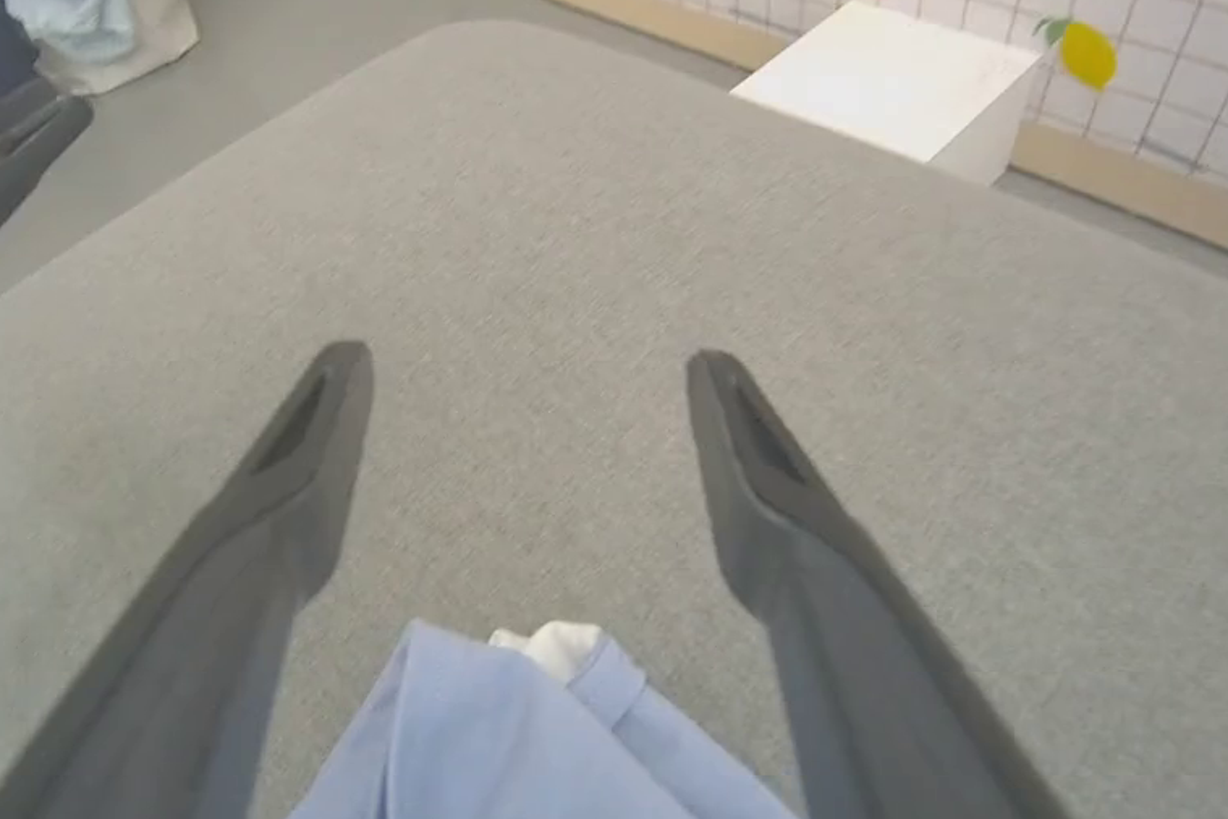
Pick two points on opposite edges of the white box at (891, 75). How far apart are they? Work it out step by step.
True size: about 24.4 cm
Opposite edges: (796, 41), (1020, 122)
Size in pixels = sqrt((1020 - 796)^2 + (122 - 41)^2) = 238 px
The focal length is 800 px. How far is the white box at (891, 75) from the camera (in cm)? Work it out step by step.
Depth = focal length * true size / size in pixels = 800 * 24.4 / 238 = 82.0 cm
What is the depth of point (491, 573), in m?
0.300
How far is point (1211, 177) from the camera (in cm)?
73.8
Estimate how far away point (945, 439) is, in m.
0.299
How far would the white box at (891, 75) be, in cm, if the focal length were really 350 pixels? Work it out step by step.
Depth = focal length * true size / size in pixels = 350 * 24.4 / 238 = 35.9 cm
